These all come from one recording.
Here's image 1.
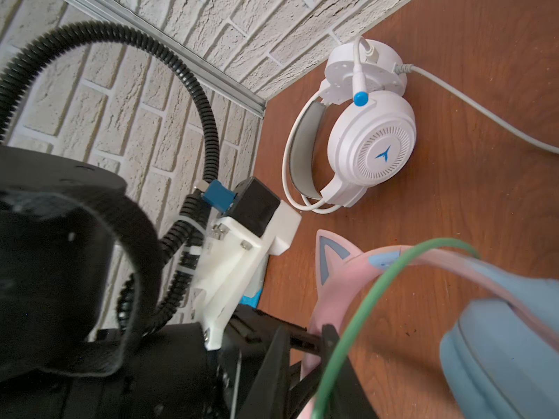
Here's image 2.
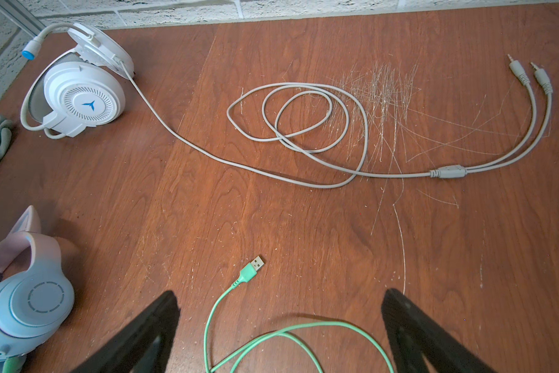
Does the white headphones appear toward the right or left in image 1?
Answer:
right
